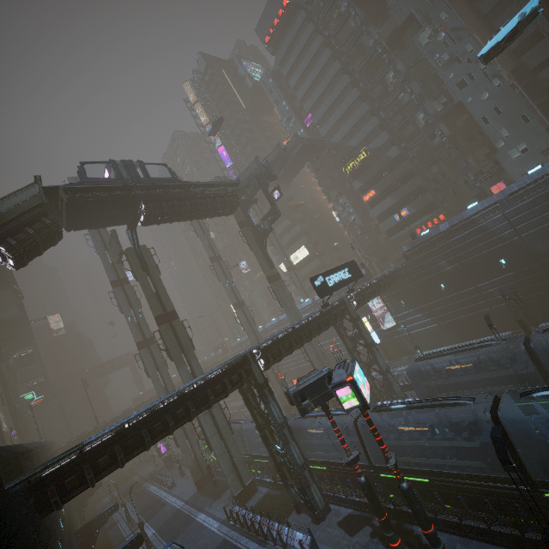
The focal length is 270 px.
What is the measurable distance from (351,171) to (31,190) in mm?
44166

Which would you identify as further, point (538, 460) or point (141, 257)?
point (141, 257)

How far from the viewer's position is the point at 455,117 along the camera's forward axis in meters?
42.9

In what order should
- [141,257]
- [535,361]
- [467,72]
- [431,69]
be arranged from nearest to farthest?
1. [535,361]
2. [141,257]
3. [467,72]
4. [431,69]

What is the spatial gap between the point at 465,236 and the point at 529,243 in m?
5.52

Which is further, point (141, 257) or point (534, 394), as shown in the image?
point (141, 257)

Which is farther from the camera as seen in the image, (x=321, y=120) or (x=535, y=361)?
(x=321, y=120)

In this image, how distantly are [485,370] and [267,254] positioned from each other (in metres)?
26.8

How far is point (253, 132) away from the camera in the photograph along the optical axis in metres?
70.4

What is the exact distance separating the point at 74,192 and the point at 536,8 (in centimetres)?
3963

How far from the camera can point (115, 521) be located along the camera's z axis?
36594 millimetres

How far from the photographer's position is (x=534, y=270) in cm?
2797

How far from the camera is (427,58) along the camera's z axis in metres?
39.9

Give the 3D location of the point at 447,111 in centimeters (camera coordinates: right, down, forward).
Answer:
(2503, -2366, 3975)

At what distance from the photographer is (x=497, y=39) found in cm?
2312

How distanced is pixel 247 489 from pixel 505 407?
22760 mm

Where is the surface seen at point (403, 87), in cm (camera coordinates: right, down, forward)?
(1928, -2800, 4100)

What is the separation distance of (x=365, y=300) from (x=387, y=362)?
16.6 meters

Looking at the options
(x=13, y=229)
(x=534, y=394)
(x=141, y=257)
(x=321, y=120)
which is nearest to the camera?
(x=534, y=394)

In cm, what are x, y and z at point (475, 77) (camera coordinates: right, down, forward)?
(2700, -2642, 3684)

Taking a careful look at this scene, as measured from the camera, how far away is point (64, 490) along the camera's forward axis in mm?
12219

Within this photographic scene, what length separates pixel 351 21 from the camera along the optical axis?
45.8 m

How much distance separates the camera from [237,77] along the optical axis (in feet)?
231
